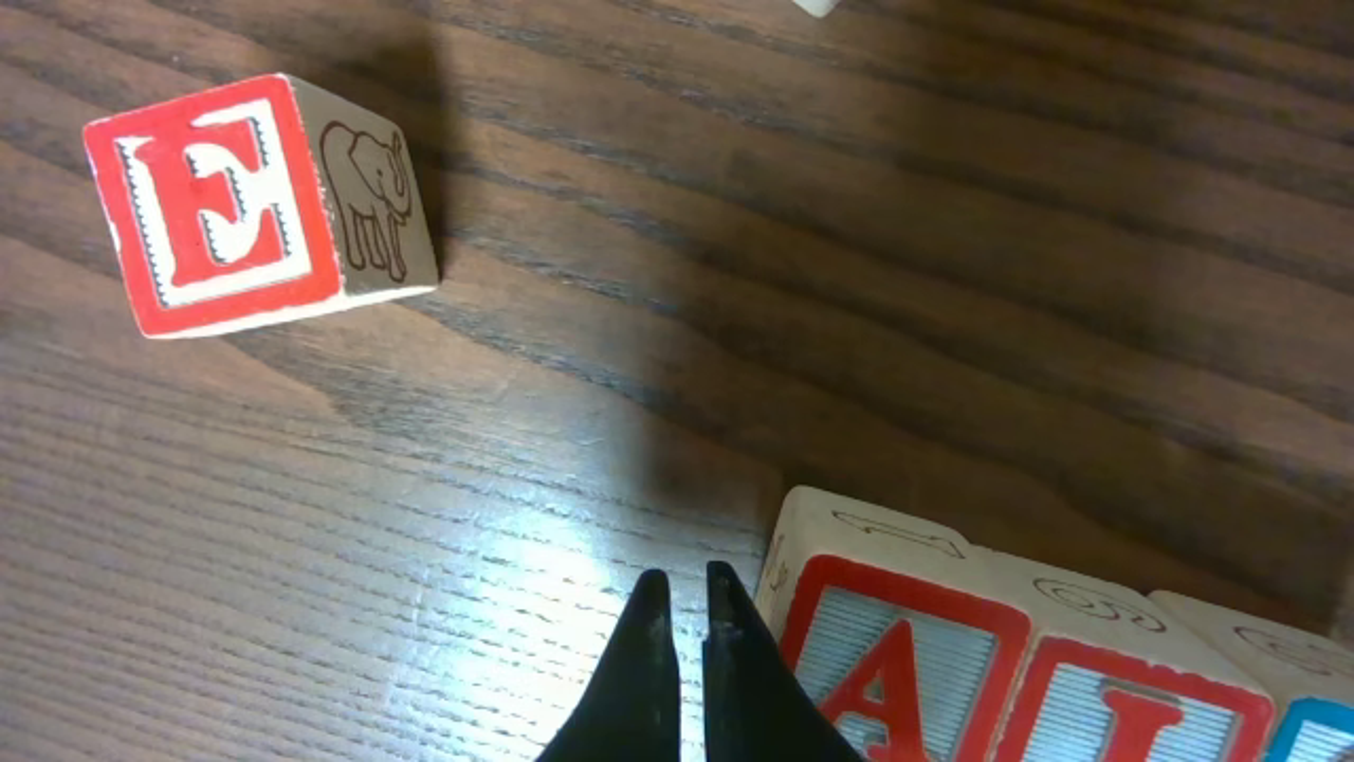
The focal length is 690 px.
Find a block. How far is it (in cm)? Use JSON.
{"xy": [250, 172], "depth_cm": 8.7}
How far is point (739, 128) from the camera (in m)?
0.11
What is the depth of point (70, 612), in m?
0.13
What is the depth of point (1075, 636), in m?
0.08
